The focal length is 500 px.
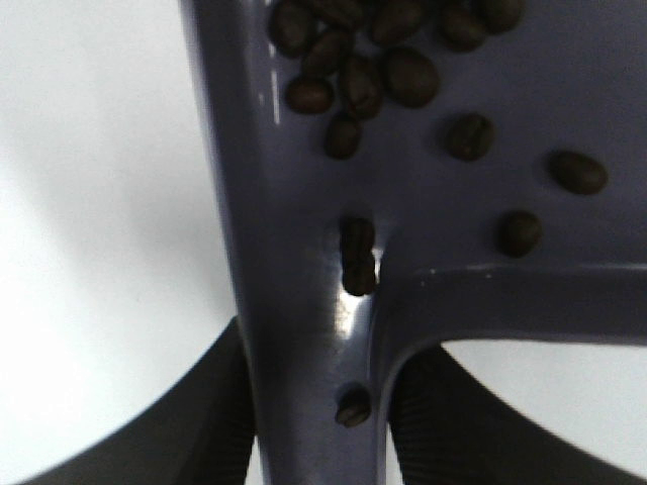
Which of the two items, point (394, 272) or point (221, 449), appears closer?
point (221, 449)

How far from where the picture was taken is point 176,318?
0.498 ft

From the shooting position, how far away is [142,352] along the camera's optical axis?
0.162m

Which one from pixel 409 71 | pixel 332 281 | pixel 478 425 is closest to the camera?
pixel 478 425

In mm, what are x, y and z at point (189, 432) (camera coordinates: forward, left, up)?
(72, 19, -30)

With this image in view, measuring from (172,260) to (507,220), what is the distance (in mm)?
89

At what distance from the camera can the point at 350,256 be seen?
0.119 m

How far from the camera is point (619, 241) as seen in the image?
0.380 feet

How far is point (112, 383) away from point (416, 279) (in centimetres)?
11.4

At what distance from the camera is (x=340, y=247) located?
12.1 cm

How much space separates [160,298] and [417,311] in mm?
77

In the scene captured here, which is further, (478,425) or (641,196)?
(641,196)

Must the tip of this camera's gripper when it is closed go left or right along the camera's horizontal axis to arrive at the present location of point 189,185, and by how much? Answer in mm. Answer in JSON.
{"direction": "left", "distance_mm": 34}

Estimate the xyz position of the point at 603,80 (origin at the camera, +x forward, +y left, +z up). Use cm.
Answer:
(10.2, -5.7, 2.8)

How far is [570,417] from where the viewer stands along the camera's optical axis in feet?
0.482

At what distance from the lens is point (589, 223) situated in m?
0.114

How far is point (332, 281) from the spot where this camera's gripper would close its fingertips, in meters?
0.017

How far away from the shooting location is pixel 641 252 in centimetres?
11.7

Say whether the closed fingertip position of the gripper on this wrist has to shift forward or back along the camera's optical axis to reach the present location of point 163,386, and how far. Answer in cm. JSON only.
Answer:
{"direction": "forward", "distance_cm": 4.6}

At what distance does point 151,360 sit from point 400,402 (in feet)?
0.303

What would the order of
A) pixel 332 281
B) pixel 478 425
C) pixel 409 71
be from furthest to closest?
pixel 332 281 → pixel 409 71 → pixel 478 425

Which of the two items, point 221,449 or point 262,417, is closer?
point 221,449

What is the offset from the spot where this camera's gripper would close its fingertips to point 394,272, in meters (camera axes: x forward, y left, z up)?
(0.002, -0.018, 0.019)

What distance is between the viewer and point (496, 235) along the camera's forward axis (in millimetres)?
117

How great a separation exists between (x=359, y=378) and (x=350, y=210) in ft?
0.155

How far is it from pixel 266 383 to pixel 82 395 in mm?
85

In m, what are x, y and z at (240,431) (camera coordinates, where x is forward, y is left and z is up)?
(0.097, 0.016, -0.041)
